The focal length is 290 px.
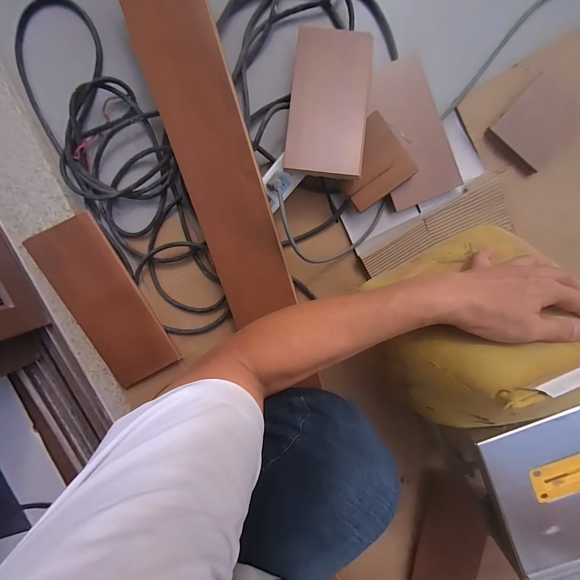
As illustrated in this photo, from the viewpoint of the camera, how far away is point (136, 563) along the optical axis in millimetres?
122

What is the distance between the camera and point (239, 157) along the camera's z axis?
47.5 centimetres

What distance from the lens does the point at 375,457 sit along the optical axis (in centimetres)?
26.9

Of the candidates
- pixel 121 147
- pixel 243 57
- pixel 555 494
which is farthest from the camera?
pixel 121 147

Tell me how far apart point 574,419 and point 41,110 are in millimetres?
954

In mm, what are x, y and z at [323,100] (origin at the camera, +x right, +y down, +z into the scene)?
(56, -311, 469)

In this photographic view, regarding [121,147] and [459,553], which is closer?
[121,147]

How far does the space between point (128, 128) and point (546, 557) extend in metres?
0.907

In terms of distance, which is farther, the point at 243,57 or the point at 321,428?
the point at 243,57

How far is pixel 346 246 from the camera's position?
547mm

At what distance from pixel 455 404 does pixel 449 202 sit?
14.42 inches

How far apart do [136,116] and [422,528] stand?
3.450 ft

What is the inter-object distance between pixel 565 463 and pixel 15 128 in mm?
1000

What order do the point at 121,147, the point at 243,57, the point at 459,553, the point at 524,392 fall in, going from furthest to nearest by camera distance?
the point at 459,553
the point at 121,147
the point at 243,57
the point at 524,392

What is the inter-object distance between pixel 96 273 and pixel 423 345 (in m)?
0.573

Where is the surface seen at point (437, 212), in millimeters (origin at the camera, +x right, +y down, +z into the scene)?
(269, -140, 520)

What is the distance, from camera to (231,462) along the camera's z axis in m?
0.193

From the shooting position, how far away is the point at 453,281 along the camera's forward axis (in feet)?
0.916

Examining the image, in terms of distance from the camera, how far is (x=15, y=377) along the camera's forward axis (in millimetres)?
593

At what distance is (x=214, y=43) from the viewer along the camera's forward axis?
0.438 metres

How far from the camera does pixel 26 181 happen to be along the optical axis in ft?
1.814

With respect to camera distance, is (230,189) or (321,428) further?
(230,189)

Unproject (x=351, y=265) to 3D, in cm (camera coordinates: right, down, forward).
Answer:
(12.1, -4.8, 55.9)
